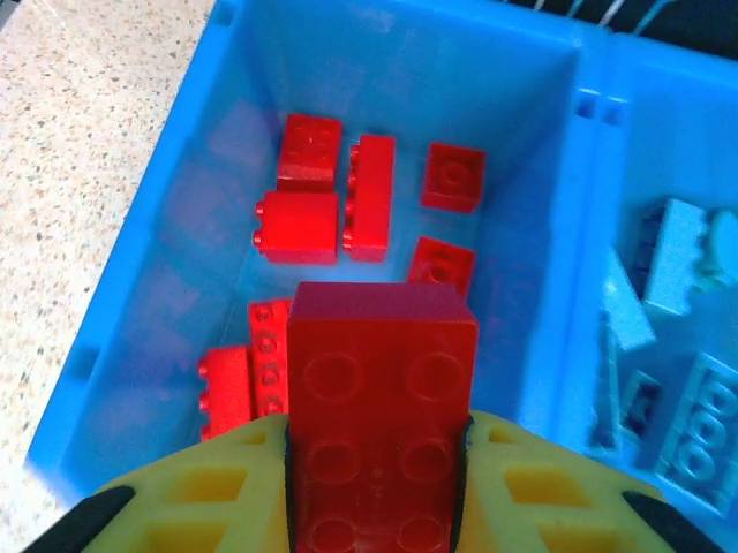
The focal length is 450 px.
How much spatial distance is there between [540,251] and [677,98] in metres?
0.10

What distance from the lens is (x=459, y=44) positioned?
0.611 ft

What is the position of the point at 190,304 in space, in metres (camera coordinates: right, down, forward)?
(-0.078, 0.013, 0.196)

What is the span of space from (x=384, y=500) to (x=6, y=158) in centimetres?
31.2

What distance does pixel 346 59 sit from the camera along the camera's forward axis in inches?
8.28

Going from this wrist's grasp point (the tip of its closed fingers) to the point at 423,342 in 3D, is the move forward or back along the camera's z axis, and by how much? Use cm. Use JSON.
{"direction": "back", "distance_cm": 1.8}

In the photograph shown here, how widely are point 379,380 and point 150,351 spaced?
12.7cm

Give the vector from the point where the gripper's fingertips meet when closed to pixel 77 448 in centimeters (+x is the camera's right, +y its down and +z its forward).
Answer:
(-9.2, 2.0, 4.6)

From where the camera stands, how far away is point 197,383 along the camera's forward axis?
0.22 m

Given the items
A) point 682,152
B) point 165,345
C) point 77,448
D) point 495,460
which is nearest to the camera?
point 495,460

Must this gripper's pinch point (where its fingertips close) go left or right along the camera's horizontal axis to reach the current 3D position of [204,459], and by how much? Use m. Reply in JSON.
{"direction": "left", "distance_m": 0.027}

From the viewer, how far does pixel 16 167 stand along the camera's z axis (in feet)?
0.88

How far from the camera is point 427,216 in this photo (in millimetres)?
265

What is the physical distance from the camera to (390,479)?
8.0 centimetres

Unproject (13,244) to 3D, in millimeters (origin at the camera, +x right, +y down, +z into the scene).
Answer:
(-206, -18, 257)

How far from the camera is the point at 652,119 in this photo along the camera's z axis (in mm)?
195

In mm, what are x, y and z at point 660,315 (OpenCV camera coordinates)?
(155, 21, 237)

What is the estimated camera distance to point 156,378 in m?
0.18

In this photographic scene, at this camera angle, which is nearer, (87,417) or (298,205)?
(87,417)

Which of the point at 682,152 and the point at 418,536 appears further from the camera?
the point at 682,152

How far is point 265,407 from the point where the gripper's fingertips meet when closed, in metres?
0.14

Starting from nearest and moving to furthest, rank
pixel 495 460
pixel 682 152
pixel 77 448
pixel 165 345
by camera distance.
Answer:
pixel 495 460, pixel 77 448, pixel 165 345, pixel 682 152

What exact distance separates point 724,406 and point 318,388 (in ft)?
0.74

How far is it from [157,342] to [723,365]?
0.26 m

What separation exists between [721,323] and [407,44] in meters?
0.23

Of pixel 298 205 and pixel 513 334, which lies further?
pixel 298 205

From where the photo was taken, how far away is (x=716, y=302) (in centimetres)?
25.1
